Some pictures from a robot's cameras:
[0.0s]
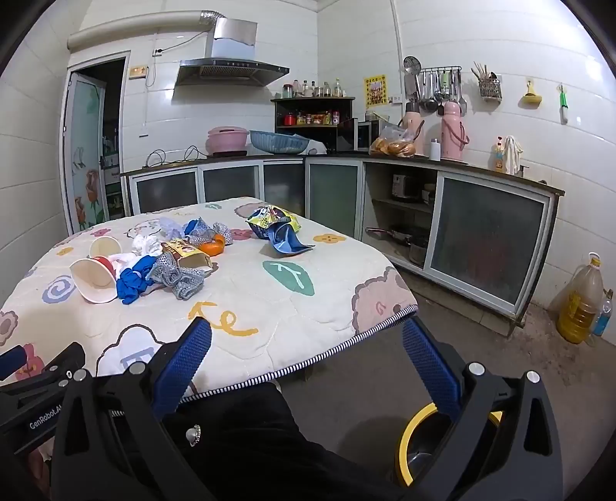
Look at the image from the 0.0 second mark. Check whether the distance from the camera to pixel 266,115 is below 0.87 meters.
Nope.
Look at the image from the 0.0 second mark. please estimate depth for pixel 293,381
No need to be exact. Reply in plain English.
Pixel 293,381 is at a depth of 0.74 meters.
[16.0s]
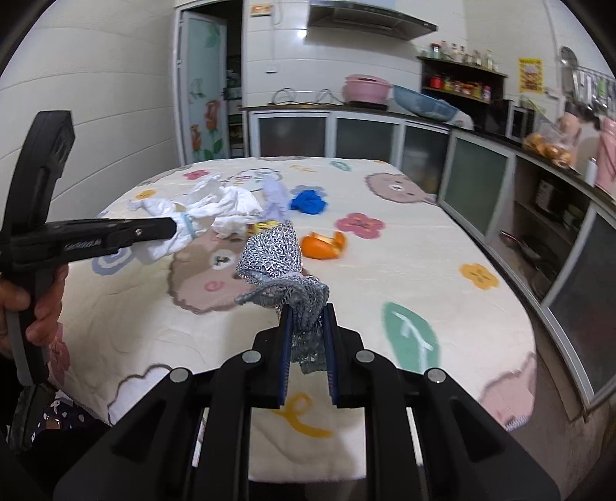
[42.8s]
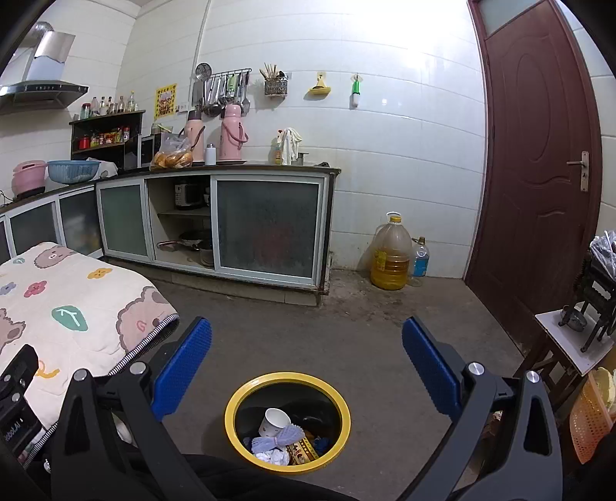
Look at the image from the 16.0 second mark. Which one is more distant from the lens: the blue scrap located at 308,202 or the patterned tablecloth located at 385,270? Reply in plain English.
Between the blue scrap located at 308,202 and the patterned tablecloth located at 385,270, the more distant from the lens is the blue scrap.
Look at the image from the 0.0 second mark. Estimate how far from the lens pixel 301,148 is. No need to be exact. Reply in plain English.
Along the camera's viewing axis, pixel 301,148 is 1.84 meters out.
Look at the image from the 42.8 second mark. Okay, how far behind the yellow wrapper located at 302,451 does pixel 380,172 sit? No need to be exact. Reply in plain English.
Relative to the camera, pixel 380,172 is deeper than the yellow wrapper located at 302,451 by 1.10 meters.
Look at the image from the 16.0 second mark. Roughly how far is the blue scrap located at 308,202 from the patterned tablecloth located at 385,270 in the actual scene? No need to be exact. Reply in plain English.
distance from the blue scrap located at 308,202 to the patterned tablecloth located at 385,270 is roughly 0.19 meters
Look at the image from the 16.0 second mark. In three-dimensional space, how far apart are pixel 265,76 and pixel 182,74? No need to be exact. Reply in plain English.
The estimated distance from pixel 182,74 to pixel 265,76 is 0.82 meters.
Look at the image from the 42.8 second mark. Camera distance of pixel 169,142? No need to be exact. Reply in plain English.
From the lens, pixel 169,142 is about 1.17 meters away.
